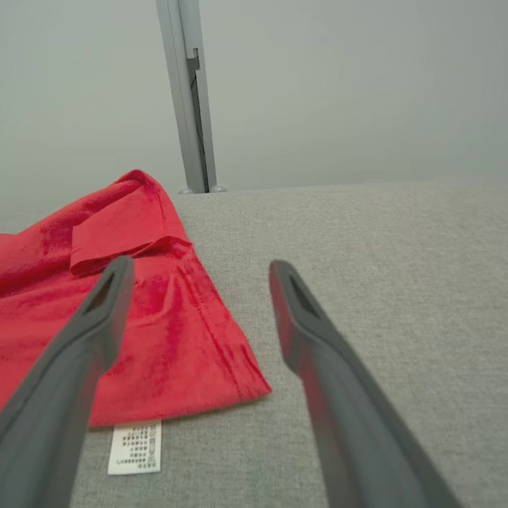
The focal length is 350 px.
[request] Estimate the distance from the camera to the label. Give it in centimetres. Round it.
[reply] 17
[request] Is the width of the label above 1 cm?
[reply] yes
